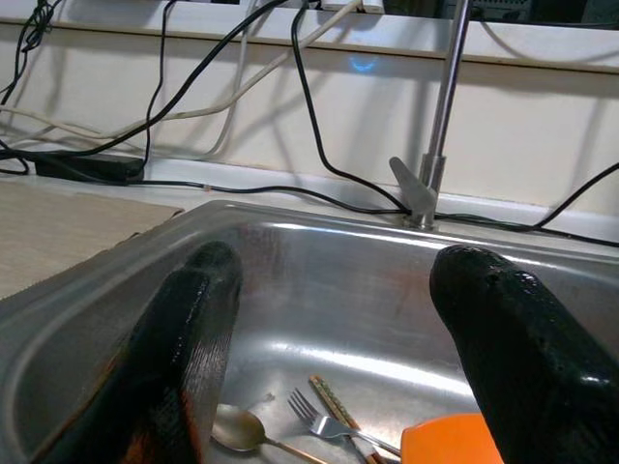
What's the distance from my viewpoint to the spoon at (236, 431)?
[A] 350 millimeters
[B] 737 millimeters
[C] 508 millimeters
[A]
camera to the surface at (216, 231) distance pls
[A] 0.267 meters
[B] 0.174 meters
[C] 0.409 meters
[C]
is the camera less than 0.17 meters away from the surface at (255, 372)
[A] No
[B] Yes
[A]
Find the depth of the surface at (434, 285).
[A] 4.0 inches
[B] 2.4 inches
[A]
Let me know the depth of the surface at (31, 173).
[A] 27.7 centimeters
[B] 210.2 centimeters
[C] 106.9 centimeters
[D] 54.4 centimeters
[D]
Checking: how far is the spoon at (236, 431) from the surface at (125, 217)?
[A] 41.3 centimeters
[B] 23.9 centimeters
[B]
